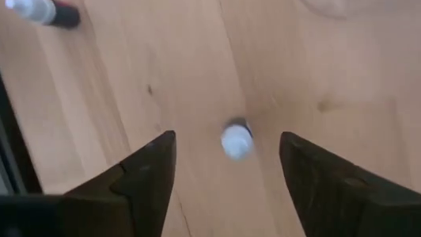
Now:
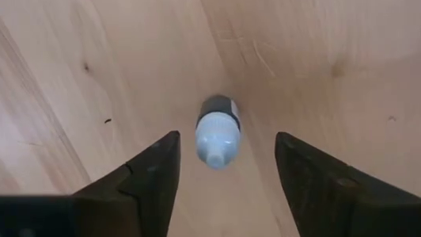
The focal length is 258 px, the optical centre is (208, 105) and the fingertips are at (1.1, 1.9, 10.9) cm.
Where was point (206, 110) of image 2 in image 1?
[229, 124]
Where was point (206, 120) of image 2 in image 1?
[229, 130]
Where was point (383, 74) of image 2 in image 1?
[355, 110]
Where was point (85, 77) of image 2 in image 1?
[147, 97]
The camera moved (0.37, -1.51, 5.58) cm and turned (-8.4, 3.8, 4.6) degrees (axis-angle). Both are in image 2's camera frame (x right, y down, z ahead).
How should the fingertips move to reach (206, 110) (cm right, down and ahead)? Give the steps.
Match in image 1: (229, 124)
Lens distortion: small
Corrected for the turn = (229, 124) rotated by (8.4, -3.8, -4.6) degrees = (212, 85)
Disparity in y = 85 - 110 = -25 px
Pixels from centre = 85 - 105 = -20 px
Depth = (focal length × move down - pixels from centre × move ahead) / disparity = (258 × (-1.51) - (-20) × 5.58) / (-25) = (-389.58 - (-111.6)) / (-25) = -277.98 / (-25) = 11.1 cm
Right of the camera = (x - centre x) × depth / focal length = (206 - 208) × 11.1 / 258 = -0.1 cm
Down from the camera = (y - centre y) × depth / focal length = (110 - 105) × 11.1 / 258 = 0.2 cm
From the fingertips = (right, down, depth) - fingertips = (-0.1, 0.2, 11.1) - (1.1, 1.9, 10.9) = (-1.2, -1.7, 0.2) cm
Between the fingers? maybe
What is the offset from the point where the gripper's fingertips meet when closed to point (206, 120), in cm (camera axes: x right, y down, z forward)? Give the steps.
Match in image 1: (229, 130)
Lens distortion: small
Corrected for the turn = (229, 130) rotated by (8.4, -3.8, -4.6) degrees = (212, 91)
Disparity in y = 91 - 120 = -29 px
Pixels from centre = 91 - 105 = -14 px
Depth = (focal length × move down - pixels from centre × move ahead) / disparity = (258 × (-1.51) - (-14) × 5.58) / (-29) = (-389.58 - (-78.12)) / (-29) = -311.46 / (-29) = 10.7 cm
Right of the camera = (x - centre x) × depth / focal length = (206 - 208) × 10.7 / 258 = -0.1 cm
Down from the camera = (y - centre y) × depth / focal length = (120 - 105) × 10.7 / 258 = 0.6 cm
From the fingertips = (right, down, depth) - fingertips = (-0.1, 0.6, 10.7) - (1.1, 1.9, 10.9) = (-1.2, -1.3, -0.2) cm
Between the fingers? maybe
